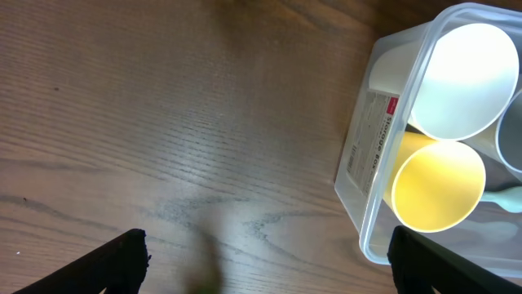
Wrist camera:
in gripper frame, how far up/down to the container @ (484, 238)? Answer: For the arm to point straight at the container @ (484, 238), its up/down shift in the gripper's own frame is 178 millimetres down.
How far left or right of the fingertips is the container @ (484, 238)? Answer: Looks like 283 millimetres to the right.
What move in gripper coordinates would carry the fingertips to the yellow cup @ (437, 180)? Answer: You'd move 154 millimetres to the right, 55 millimetres down and 124 millimetres forward.
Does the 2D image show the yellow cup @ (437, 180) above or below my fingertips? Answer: The yellow cup @ (437, 180) appears above the fingertips in the 2D image.
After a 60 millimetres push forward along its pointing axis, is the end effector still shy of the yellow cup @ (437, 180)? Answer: yes
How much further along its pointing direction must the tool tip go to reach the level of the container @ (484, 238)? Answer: Close to 179 millimetres.
